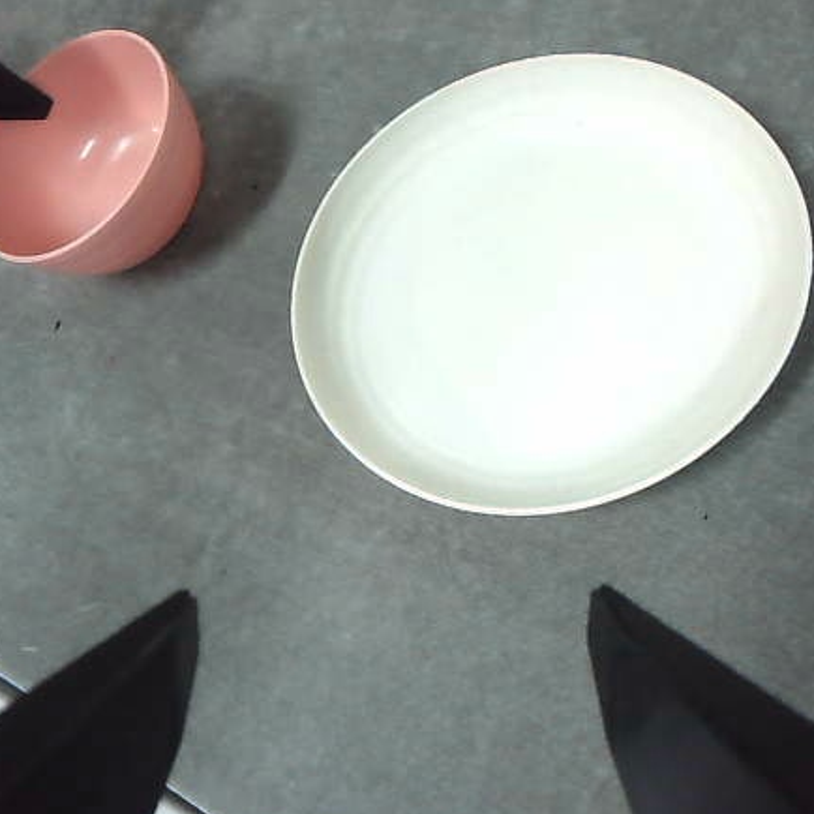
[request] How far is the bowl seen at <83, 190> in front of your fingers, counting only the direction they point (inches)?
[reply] About 13.8 in
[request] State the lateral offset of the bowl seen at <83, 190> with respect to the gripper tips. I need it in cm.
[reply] Left: 16.1 cm
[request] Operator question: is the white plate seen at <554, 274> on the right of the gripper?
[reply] Yes
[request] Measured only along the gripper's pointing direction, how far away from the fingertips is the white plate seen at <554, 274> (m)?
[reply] About 0.243 m
